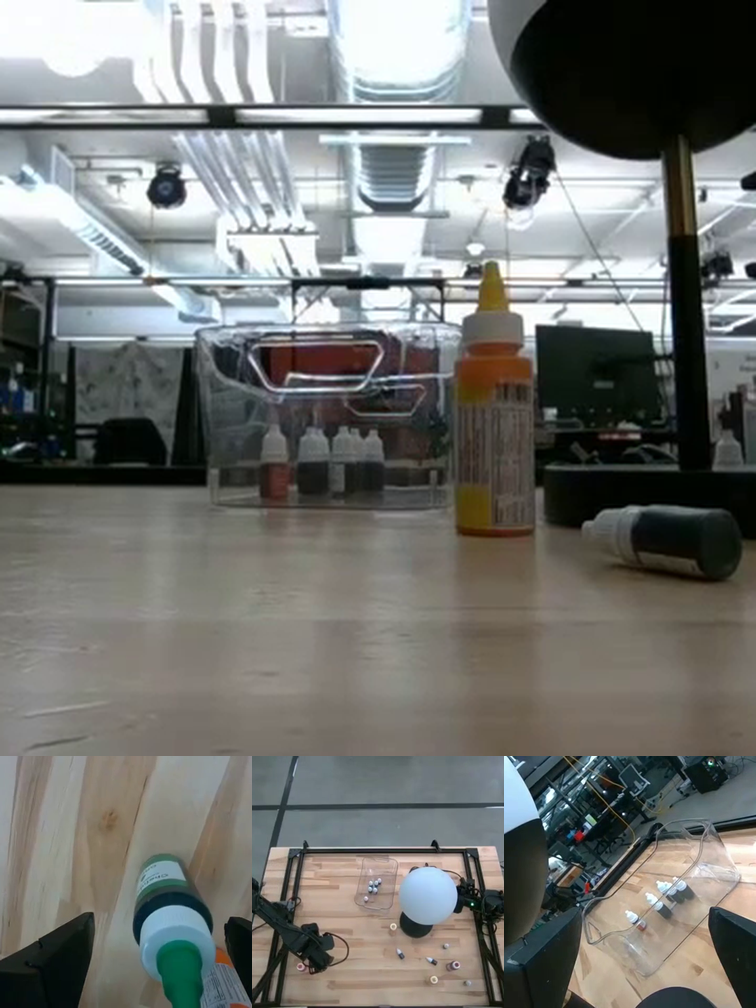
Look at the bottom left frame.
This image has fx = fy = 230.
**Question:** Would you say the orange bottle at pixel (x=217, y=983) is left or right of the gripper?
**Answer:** right

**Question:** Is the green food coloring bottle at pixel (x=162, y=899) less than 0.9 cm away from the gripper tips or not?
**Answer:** no

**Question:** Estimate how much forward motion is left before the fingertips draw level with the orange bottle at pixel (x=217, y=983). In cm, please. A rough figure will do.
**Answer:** roughly 2 cm

